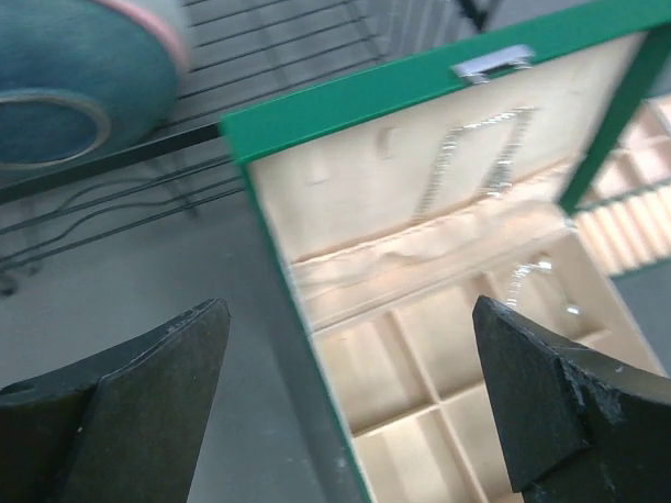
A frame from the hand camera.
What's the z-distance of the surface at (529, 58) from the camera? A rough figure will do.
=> Depth: 18 cm.
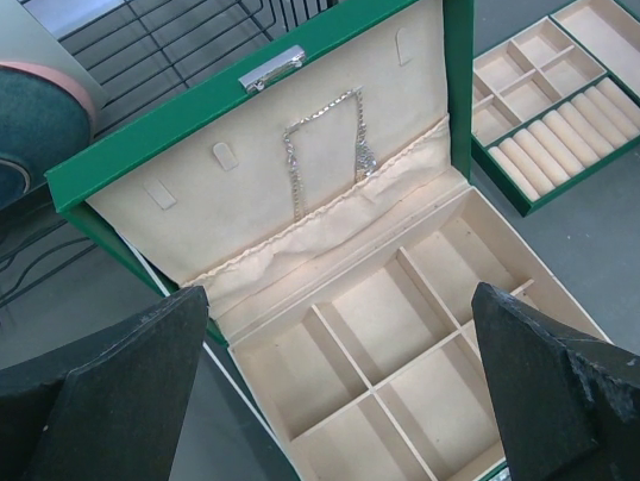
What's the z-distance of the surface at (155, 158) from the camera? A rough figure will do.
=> Depth: 23 cm.
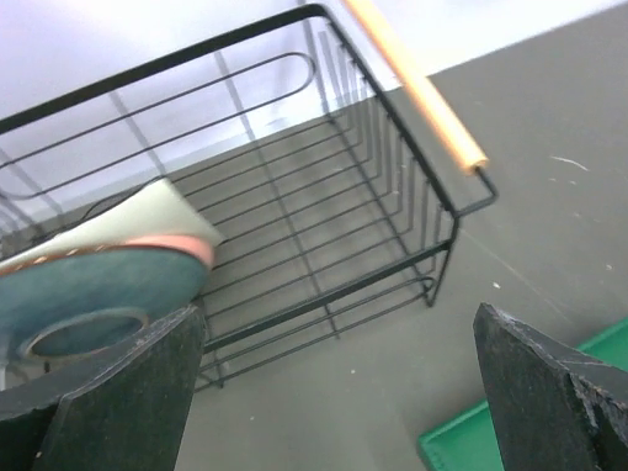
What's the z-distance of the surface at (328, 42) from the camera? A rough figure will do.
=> Depth: 54 cm.
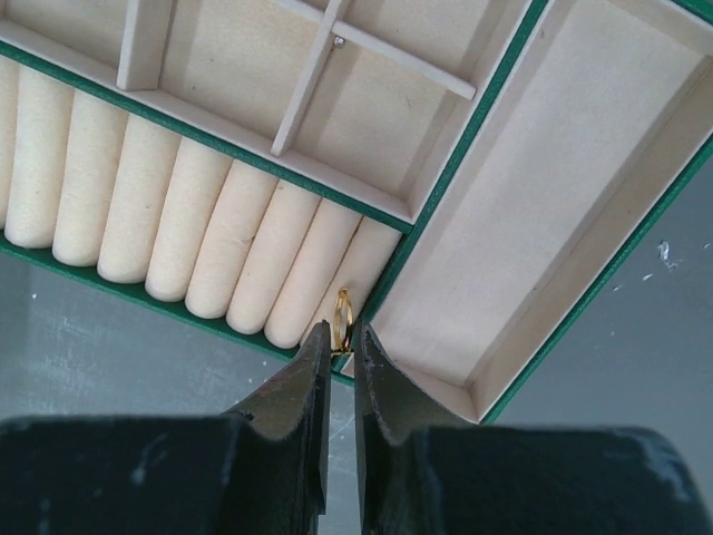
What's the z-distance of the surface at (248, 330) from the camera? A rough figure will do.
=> Depth: 16 cm.
